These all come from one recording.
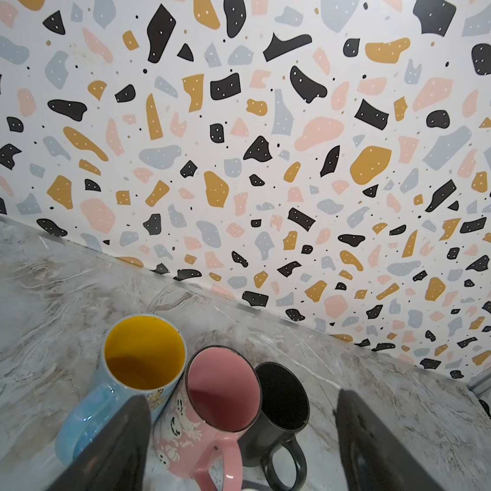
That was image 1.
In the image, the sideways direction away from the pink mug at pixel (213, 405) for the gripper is right.
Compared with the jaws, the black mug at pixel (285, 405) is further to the right in the image.
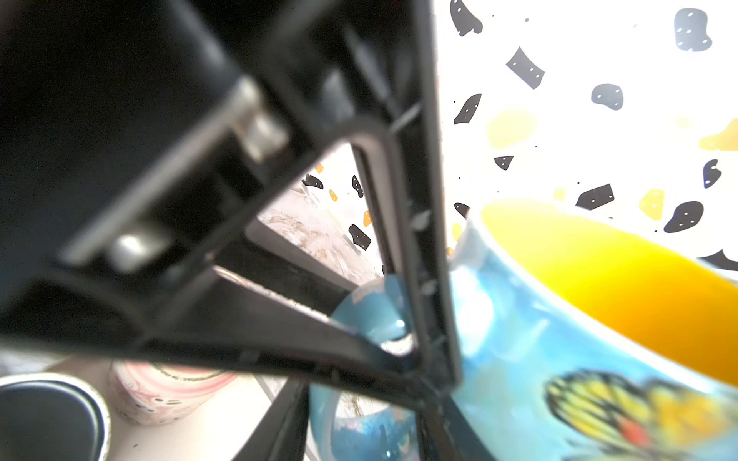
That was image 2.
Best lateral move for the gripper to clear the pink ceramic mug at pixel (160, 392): right.
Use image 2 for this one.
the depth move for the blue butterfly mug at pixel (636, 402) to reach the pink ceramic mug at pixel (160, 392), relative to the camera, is farther
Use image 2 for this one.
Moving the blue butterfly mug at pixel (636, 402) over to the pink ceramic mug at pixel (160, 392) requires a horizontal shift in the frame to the left.
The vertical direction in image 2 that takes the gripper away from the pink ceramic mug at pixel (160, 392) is up.
